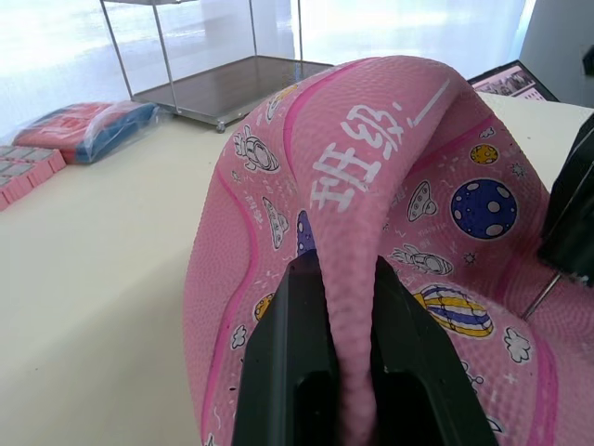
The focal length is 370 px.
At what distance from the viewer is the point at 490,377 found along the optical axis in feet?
0.27

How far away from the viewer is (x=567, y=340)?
0.384ft

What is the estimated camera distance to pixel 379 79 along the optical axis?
0.09 meters

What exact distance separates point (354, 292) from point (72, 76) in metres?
0.60

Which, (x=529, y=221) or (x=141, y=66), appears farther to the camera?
(x=141, y=66)

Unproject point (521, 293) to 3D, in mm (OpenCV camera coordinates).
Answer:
(80, 24, 129)

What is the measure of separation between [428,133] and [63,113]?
0.54m

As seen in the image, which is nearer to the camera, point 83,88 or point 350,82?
point 350,82

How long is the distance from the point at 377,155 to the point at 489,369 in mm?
57

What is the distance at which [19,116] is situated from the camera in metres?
0.48

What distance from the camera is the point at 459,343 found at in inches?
3.32

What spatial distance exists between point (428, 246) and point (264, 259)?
6.6cm

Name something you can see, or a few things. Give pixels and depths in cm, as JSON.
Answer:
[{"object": "pink bag", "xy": [371, 167], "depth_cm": 7.1}]

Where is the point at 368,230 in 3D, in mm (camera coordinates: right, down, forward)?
(13, 1, 64)

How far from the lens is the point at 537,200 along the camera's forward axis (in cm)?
13.3

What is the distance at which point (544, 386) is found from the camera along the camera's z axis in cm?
8.6

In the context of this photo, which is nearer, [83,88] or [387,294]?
[387,294]

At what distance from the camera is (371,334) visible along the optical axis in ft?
0.20
